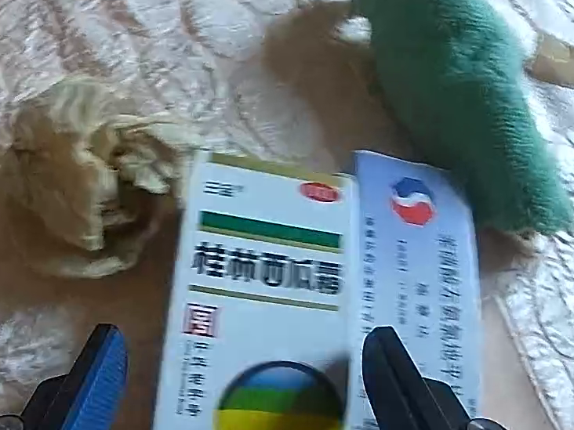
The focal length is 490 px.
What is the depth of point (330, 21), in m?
0.207
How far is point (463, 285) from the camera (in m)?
0.146
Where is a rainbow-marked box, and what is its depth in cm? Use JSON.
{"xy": [256, 347], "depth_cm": 12.0}
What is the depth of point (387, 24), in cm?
17.5
